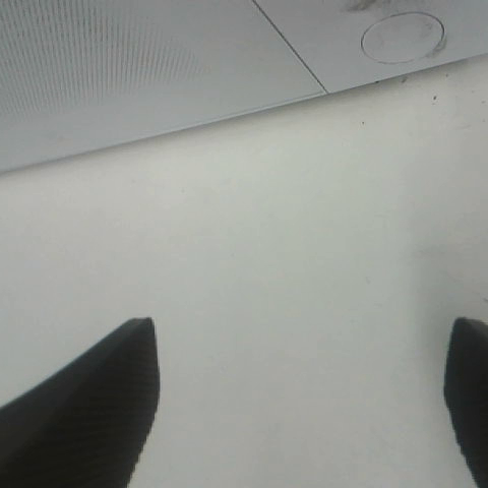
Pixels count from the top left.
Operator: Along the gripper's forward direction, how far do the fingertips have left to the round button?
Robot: about 14.2 centimetres
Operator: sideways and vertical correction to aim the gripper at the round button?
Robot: 4.9 centimetres to the right, 6.8 centimetres up
